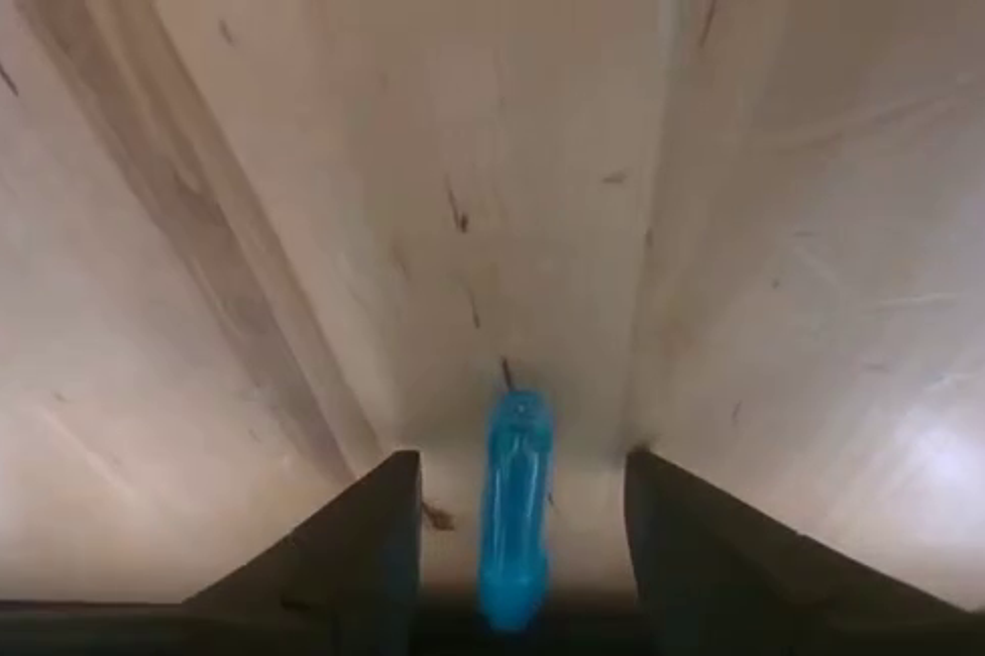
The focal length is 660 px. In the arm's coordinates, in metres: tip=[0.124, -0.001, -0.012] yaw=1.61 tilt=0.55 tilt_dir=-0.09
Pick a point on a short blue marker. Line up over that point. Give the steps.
Short blue marker: at (513, 503)
Spot straight below the gripper: (531, 478)
Error right in the picture ≈ -0.003 m
Error up in the picture ≈ 0.000 m
Picture right, in the arm's axes = (cos(yaw), sin(yaw)) = (cos(1.61), sin(1.61)) = (-0.039, 0.999)
Picture up, in the arm's axes = (-sin(yaw), cos(yaw)) = (-0.999, -0.039)
Move = error right × picture right + error up × picture up = -0.003 × (-0.039, 0.999) + 0.000 × (-0.999, -0.039) = (0.000, -0.003) m
Goal = tip + move = (0.124, -0.001) + (0.000, -0.003) = (0.124, -0.004) m
Length of the move = √(0.000² + (-0.003)²) = 0.003 m
Lined up before moving (within 0.02 m)? 0.003 < 0.02, so yes
